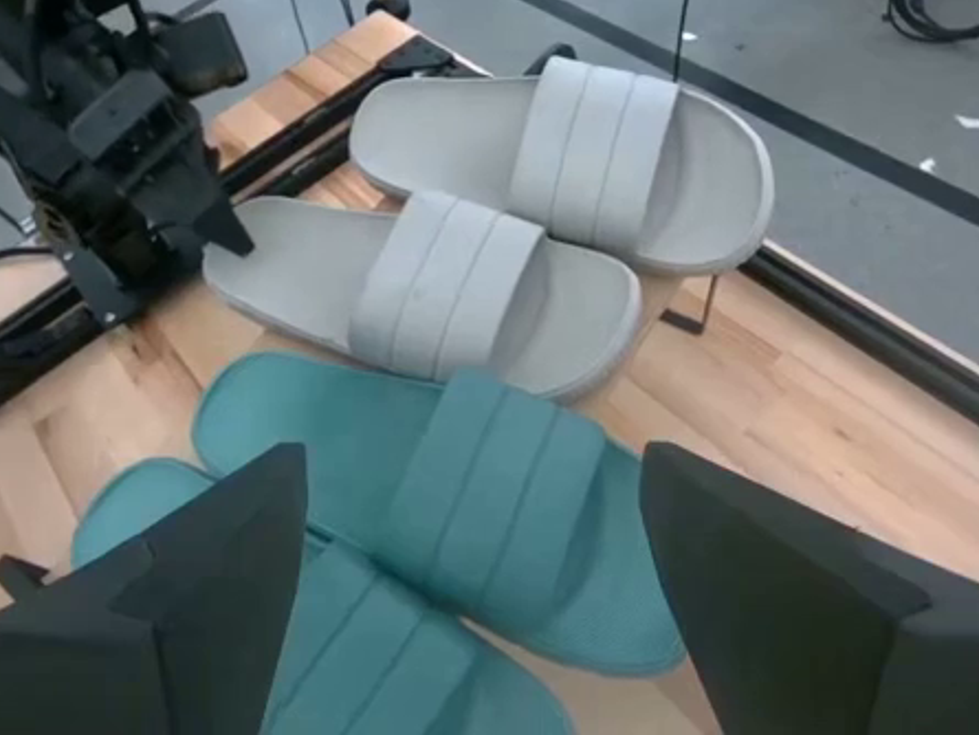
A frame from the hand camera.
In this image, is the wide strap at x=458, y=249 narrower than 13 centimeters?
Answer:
yes
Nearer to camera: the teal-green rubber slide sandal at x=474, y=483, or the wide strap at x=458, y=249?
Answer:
teal-green rubber slide sandal
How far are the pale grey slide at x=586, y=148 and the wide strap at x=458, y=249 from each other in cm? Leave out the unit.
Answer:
8.2
